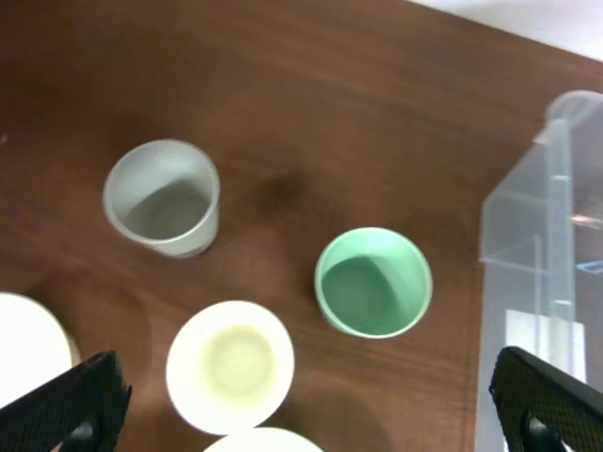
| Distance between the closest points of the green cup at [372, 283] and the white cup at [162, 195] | 3.1 inches |
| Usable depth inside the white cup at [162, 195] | 3.3 inches |
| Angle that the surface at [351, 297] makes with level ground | 4 degrees |
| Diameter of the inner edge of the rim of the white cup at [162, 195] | 2.8 inches |
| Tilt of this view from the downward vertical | 20 degrees |
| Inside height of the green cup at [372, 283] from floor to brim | 3.2 inches |
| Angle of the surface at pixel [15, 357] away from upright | 71 degrees |
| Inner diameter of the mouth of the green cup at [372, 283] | 2.8 inches |
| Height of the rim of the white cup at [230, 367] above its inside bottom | 3.3 inches |
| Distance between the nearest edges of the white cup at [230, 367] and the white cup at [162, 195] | 2.0 inches |
